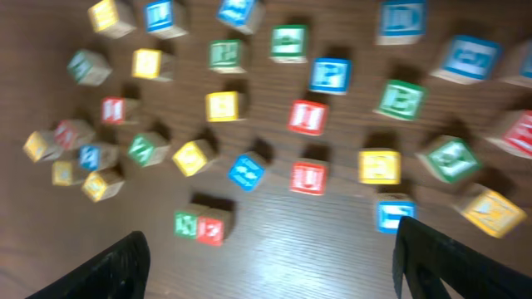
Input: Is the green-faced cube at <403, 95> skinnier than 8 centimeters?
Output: yep
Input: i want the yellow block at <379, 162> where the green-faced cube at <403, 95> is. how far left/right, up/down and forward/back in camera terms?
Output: right 1.7 centimeters / up 5.9 centimeters / back 1.1 centimeters
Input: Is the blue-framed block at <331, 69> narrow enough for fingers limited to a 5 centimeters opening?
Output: yep
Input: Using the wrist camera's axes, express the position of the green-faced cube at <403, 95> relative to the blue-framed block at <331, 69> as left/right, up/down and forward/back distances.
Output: right 6.0 centimeters / down 2.7 centimeters / back 1.5 centimeters
